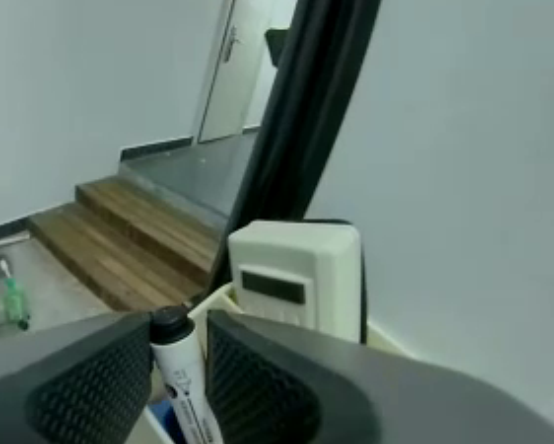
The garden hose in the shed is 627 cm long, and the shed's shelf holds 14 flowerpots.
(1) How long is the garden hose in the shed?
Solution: 627 cm
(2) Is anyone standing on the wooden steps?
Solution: No, nobody is
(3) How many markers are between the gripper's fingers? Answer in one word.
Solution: One
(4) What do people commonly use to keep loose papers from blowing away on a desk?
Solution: A paperweight
(5) Of the two, point (113,289) and point (324,255), which is closest to the camera? Tell me briefly.
Solution: Point (324,255), it seems.
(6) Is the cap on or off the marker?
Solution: The cap is on
